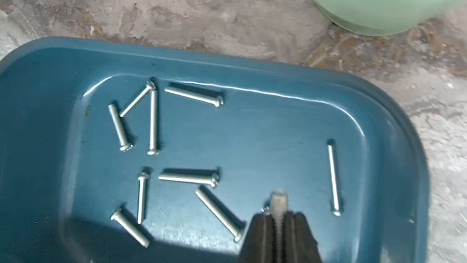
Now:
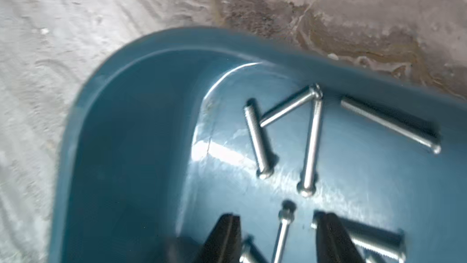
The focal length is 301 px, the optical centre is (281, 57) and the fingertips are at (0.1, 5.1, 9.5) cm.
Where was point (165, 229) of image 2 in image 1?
[59, 214]
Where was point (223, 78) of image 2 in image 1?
[93, 90]
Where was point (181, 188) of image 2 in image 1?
[69, 178]
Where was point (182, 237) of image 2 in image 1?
[72, 217]
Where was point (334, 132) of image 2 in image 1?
[167, 112]
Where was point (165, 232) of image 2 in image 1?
[59, 217]
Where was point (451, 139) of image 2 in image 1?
[231, 95]
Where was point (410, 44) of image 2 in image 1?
[202, 48]
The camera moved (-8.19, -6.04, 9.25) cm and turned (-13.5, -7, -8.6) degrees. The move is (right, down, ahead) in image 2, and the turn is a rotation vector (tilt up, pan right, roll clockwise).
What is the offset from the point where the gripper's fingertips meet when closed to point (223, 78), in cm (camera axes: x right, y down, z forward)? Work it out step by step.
Match in image 1: (93, 90)
Lens distortion: small
Corrected for the turn = (93, 90) rotated by (13.5, 7, 8.6) degrees = (141, -5)
Shift in y = -5 - 78 = -83 px
Pixels from centre = -5 - 57 = -62 px
Depth = (focal length * move down - pixels from centre * move ahead) / shift = (301 * (-6.04) - (-62) * 9.25) / (-83) = (-1818.04 - (-573.5)) / (-83) = -1244.54 / (-83) = 15.0 cm
Right of the camera = (x - centre x) * depth / focal length = (223 - 281) * 15.0 / 301 = -2.9 cm
Down from the camera = (y - centre y) * depth / focal length = (78 - 57) * 15.0 / 301 = 1.0 cm
Offset = (right, down, depth) - fingertips = (-2.9, 1.0, 15.0) - (0.1, 5.1, 9.5) = (-3.0, -4.1, 5.5) cm
Between the fingers? no
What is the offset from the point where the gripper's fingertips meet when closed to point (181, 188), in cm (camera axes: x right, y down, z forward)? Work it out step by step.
Match in image 1: (69, 178)
Lens distortion: small
Corrected for the turn = (69, 178) rotated by (13.5, 7, 8.6) degrees = (120, 70)
Shift in y = 70 - 188 = -118 px
Pixels from centre = 70 - 57 = 13 px
Depth = (focal length * move down - pixels from centre * move ahead) / shift = (301 * (-6.04) - 13 * 9.25) / (-118) = (-1818.04 - 120.25) / (-118) = -1938.29 / (-118) = 16.4 cm
Right of the camera ≈ -5.5 cm
Down from the camera ≈ 6.7 cm
Offset = (right, down, depth) - fingertips = (-5.5, 6.7, 16.4) - (0.1, 5.1, 9.5) = (-5.6, 1.6, 6.9) cm
Between the fingers? no
